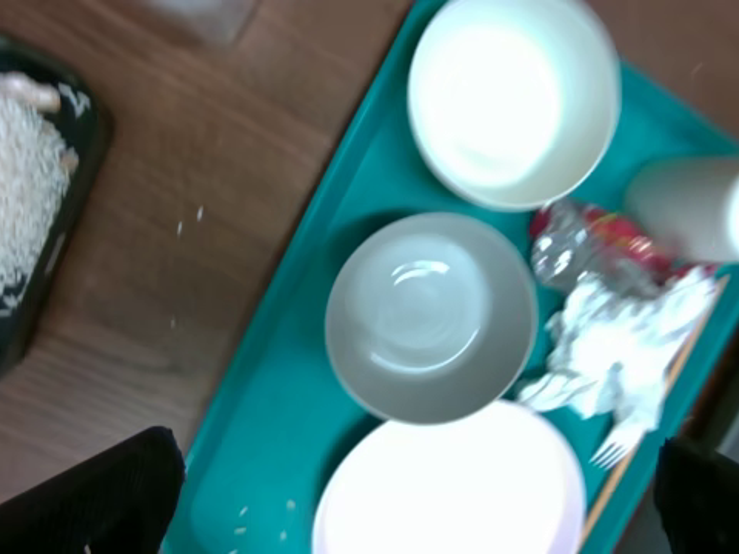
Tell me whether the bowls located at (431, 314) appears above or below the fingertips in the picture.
above
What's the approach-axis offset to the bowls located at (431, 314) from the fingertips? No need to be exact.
21 centimeters
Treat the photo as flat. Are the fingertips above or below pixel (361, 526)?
above
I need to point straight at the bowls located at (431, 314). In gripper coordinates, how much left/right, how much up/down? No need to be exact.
1 centimeter to the right; 9 centimeters down
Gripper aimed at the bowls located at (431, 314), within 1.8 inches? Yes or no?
no
